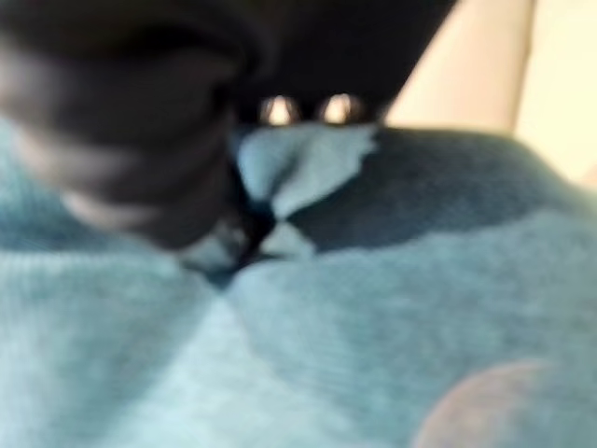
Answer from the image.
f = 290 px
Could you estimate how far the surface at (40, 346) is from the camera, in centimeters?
7.5 centimeters.
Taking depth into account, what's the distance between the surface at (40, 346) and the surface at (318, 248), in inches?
3.0 inches.
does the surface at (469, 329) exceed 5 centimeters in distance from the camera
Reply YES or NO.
YES.
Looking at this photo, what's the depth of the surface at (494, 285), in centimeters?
7.7 centimeters.
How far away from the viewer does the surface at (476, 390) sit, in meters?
0.077 meters.
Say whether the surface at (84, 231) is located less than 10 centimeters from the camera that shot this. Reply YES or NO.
YES.
